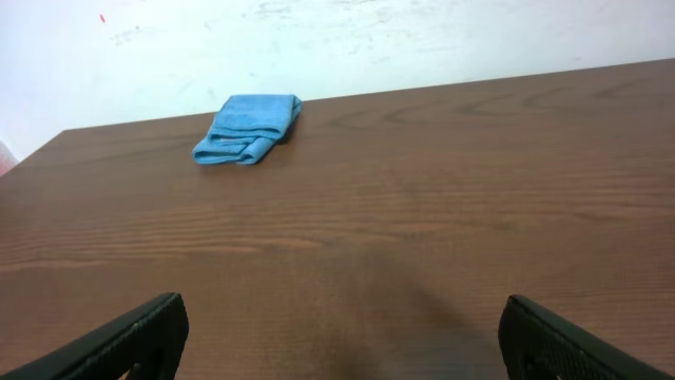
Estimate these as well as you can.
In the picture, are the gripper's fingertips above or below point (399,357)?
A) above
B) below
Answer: A) above
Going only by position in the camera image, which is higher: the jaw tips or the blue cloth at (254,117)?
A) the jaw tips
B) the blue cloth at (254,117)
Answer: B) the blue cloth at (254,117)
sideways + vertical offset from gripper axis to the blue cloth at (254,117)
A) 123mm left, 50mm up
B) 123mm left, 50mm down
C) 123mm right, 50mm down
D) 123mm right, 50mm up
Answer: B) 123mm left, 50mm down
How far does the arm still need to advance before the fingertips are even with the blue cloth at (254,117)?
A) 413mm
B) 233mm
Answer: A) 413mm
